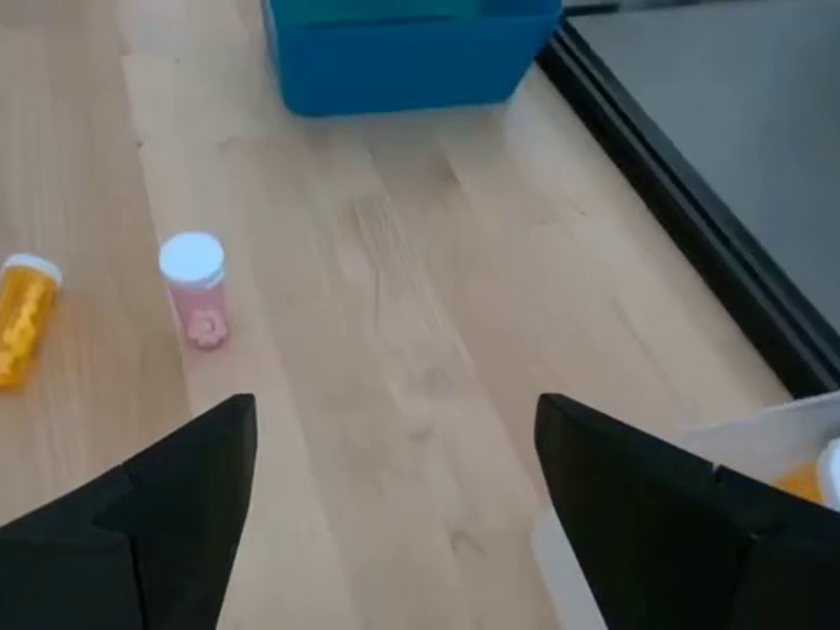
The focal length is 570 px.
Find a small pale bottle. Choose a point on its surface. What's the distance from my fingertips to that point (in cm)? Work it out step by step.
Where the fingertips would meet: pixel (394, 414), depth ~ 10.9 cm
Small pale bottle: pixel (195, 287), depth ~ 23.1 cm
Forward = object depth - fingertip depth = 23.1 - 10.9 = 12.2 cm
Right of the fingertips ~ -6.9 cm
Down from the fingertips ~ -3.1 cm
Distance = sqrt(forward**2 + right**2 + down**2) = sqrt(12.2**2 + (-6.9)**2 + (-3.1)**2) = 14.4 cm
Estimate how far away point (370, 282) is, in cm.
30.9
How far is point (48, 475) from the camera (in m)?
0.241
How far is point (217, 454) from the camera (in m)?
0.081
